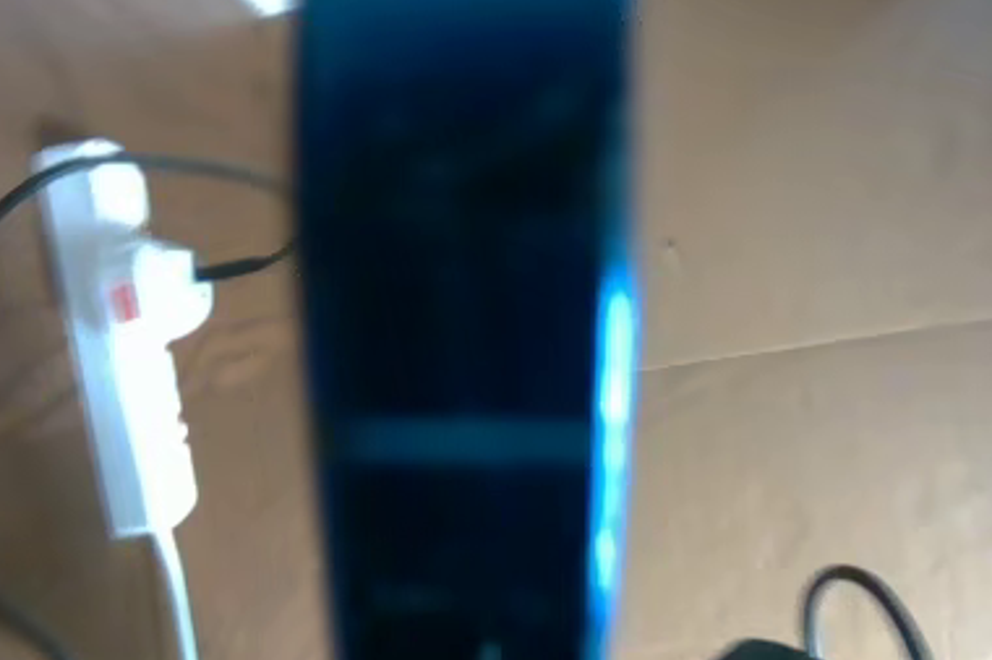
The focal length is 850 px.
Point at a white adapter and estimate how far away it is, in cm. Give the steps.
Pixel: (131, 293)
Edge pixels: (107, 164), (182, 519)
Apparent size = √((182 - 107)² + (519 - 164)²) = 363 px
Real size ≈ 19.3 cm
Depth = focal length · real size / apparent size = 850 · 19.3 / 363 = 45.2 cm
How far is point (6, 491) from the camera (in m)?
0.366
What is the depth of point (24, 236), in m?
0.405
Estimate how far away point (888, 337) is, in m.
0.817
